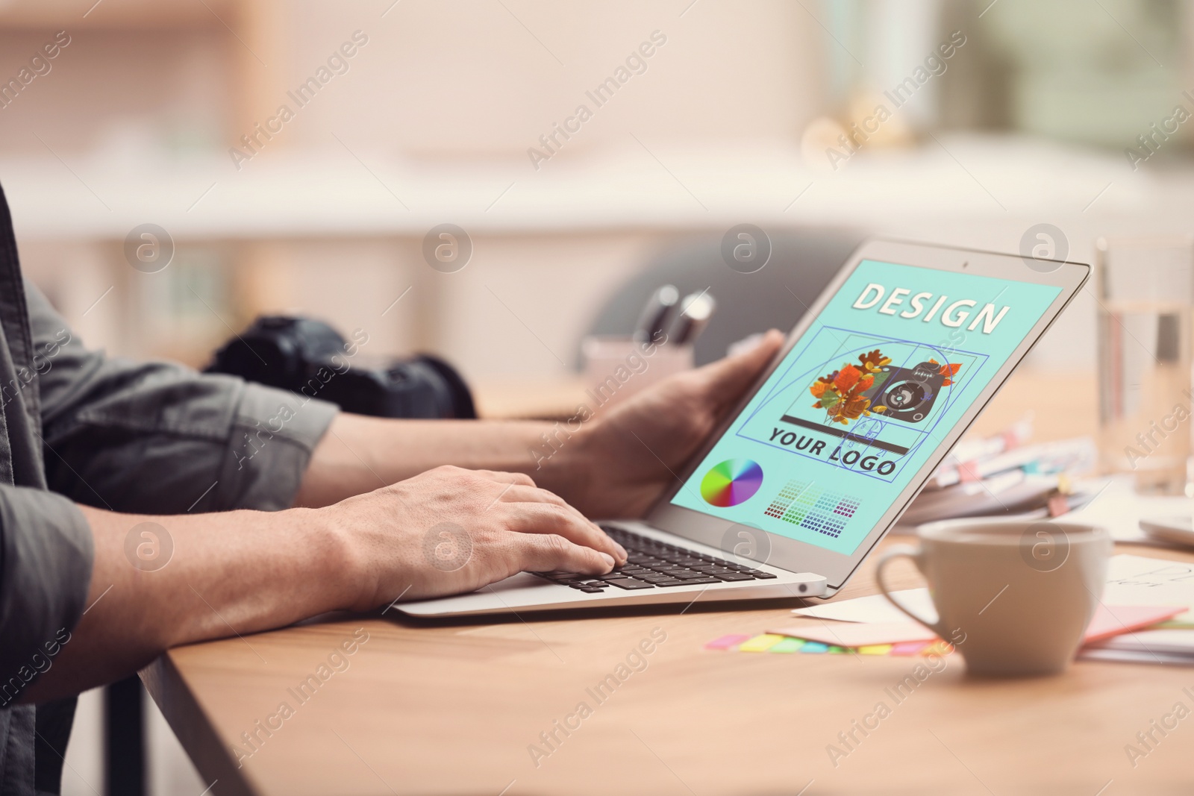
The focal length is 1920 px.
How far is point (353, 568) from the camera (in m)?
1.053
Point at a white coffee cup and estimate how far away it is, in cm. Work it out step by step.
Pixel: (1009, 588)
Edges: (875, 574), (1100, 598)
Size in pixels = √((1100 − 875)² + (598 − 574)²) = 226 px
Physical size ≈ 11.1 cm
Depth = focal length × physical size ÷ size in pixels = 1920 × 11.1 ÷ 226 = 94.3 cm
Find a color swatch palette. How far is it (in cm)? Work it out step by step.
Pixel: (824, 650)
Edges: (707, 644), (953, 650)
Size in pixels = √((953 − 707)² + (650 − 644)²) = 246 px
Physical size ≈ 12.9 cm
Depth = focal length × physical size ÷ size in pixels = 1920 × 12.9 ÷ 246 = 100.7 cm
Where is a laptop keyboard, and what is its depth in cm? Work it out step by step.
Pixel: (656, 568)
Edges: (531, 573), (770, 573)
Size in pixels = 770 − 531 = 239 px
Physical size ≈ 13.9 cm
Depth = focal length × physical size ÷ size in pixels = 1920 × 13.9 ÷ 239 = 111.7 cm
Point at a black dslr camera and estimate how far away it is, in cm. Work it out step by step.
Pixel: (338, 375)
Edges: (226, 344), (472, 403)
Size in pixels = √((472 − 226)² + (403 − 344)²) = 253 px
Physical size ≈ 20.6 cm
Depth = focal length × physical size ÷ size in pixels = 1920 × 20.6 ÷ 253 = 156.3 cm
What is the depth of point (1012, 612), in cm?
93.7
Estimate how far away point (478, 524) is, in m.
1.096
